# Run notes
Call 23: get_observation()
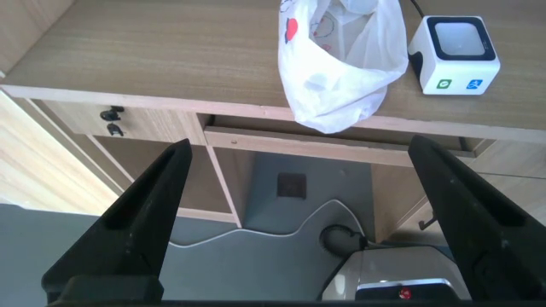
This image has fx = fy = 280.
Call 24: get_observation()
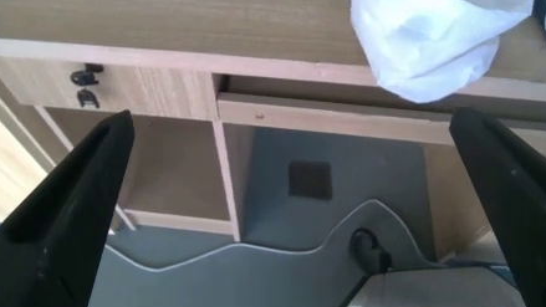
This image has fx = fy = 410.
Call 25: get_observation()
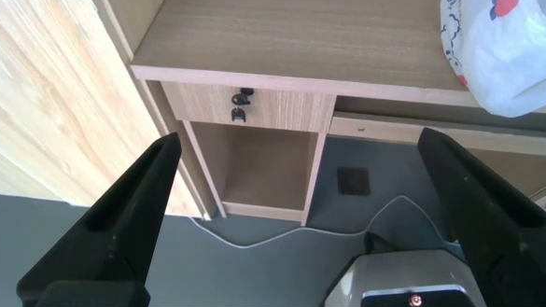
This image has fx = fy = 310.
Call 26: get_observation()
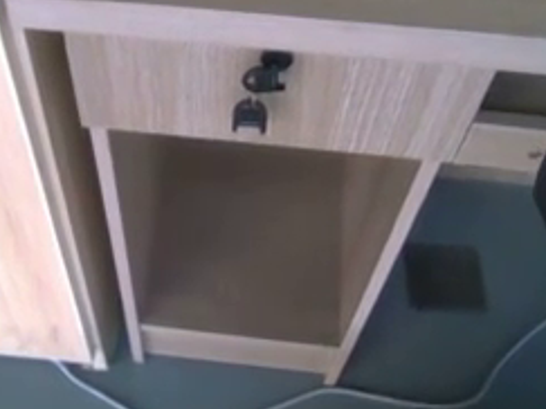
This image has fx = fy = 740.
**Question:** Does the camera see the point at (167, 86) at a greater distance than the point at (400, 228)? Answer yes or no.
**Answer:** no

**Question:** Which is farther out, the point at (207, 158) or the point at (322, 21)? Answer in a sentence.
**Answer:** My answer is the point at (207, 158).

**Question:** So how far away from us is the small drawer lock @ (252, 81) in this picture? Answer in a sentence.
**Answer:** It's 50.6 cm away.

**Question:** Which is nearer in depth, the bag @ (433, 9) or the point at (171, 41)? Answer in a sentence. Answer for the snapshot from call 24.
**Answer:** The bag @ (433, 9) is closest.

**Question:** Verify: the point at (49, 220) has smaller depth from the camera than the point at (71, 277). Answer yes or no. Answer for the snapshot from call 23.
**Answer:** no

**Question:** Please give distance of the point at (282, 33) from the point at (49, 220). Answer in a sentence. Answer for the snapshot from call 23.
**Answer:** The distance is about 123.3 cm.

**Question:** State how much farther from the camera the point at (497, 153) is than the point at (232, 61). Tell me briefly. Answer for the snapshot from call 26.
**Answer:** 8.3 cm, approximately.

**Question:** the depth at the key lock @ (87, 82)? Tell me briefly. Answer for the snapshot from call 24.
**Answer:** About 48.3 cm from the camera.

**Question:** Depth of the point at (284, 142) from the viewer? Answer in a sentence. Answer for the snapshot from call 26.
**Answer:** It's roughly 58.7 cm from the lens.

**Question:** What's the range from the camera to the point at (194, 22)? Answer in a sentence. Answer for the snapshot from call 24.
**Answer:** The point at (194, 22) sits about 46.1 cm away.

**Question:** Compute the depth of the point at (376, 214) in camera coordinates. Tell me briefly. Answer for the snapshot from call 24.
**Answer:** Roughly 110.8 cm.

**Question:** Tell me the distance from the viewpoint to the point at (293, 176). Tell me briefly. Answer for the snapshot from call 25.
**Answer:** About 102.1 cm.

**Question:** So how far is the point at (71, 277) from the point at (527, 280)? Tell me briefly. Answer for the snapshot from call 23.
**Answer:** About 11.2 cm apart.

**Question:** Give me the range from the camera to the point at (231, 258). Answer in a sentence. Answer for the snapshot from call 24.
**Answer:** The point at (231, 258) sits about 104.4 cm away.

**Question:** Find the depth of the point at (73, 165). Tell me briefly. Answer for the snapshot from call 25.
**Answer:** Close to 77.9 cm.

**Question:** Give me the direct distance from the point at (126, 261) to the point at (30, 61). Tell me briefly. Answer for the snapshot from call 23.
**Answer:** Roughly 61.2 cm.

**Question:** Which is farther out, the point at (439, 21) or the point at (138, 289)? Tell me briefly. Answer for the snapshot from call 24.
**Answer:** the point at (138, 289)

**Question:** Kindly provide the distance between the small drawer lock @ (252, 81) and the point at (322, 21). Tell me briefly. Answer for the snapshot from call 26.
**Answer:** Approximately 6.6 cm.

